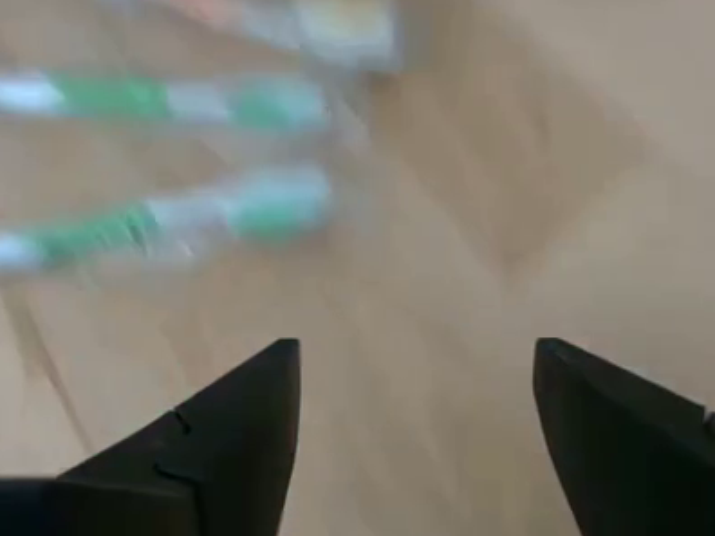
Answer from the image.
Input: Less than 4 inches from the camera: is that where the point at column 130, row 47 is?
Output: no
Input: Can you tell how far the point at column 260, row 96 is from the camera? Round it.
Output: I'd estimate 7 inches.
Input: I need the actual distance from the point at column 260, row 96 to the point at column 280, row 240, not the on-screen one. Round it.
Output: About 2 inches apart.
Input: How distant is the point at column 430, row 444 from the point at column 461, row 17? Round it.
Output: 5 inches
Input: is the point at column 461, row 17 further away than 4 inches from cam
Output: yes
